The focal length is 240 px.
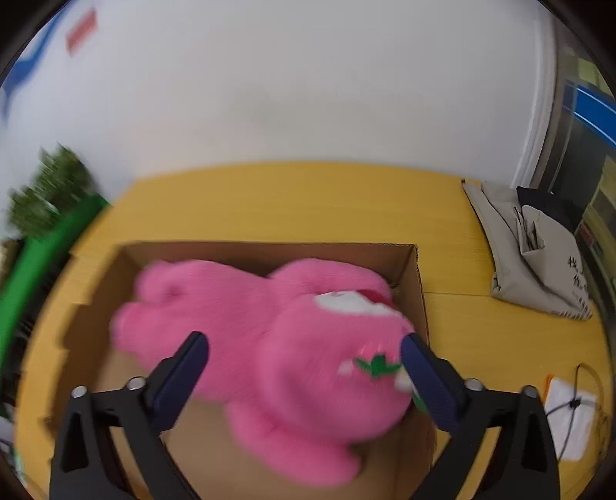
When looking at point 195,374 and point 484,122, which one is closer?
point 195,374

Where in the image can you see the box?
[420, 277]

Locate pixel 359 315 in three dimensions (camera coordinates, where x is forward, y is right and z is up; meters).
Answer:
(0.172, 0.041, -0.038)

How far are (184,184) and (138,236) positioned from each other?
22.6cm

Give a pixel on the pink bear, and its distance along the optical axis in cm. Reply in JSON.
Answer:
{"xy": [277, 346], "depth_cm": 16.4}

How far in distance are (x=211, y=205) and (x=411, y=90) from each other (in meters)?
0.531

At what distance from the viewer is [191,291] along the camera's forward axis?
193 millimetres

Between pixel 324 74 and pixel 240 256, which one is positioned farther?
pixel 324 74

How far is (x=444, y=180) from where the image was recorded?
1.642 ft

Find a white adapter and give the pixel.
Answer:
(570, 415)

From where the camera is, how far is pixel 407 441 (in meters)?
0.161

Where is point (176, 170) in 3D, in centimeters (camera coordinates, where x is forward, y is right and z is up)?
(65.6, -41.9, 31.2)

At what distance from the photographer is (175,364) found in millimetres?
78

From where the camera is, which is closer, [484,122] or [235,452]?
[235,452]

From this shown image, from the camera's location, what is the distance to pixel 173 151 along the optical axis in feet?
1.962

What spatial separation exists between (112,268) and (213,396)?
285mm

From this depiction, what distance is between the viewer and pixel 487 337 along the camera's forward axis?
24.0cm

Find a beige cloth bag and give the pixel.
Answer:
(531, 254)

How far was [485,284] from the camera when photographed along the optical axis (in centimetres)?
29.6

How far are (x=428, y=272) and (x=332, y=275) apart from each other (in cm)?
17.9

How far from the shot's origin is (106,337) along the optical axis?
0.265 meters
